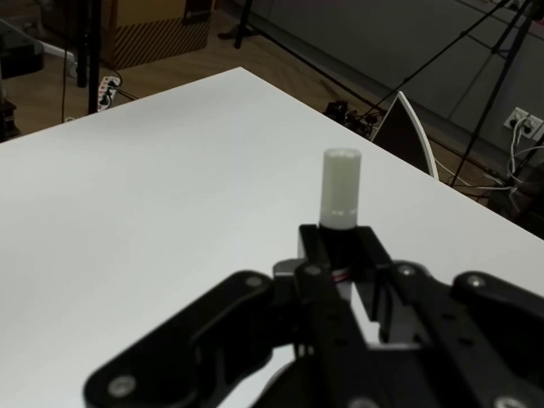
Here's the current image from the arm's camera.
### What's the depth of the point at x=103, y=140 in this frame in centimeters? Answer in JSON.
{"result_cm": 50.5}

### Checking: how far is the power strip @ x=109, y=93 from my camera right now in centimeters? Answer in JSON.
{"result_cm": 177.9}

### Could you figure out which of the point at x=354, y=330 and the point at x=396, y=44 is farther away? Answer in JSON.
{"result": "point at x=396, y=44"}

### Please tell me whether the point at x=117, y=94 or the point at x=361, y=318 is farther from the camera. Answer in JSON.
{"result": "point at x=117, y=94"}

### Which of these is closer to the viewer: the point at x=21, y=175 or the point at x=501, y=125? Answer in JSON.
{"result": "point at x=21, y=175"}

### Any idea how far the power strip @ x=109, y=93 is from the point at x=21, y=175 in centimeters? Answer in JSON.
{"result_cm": 149.6}

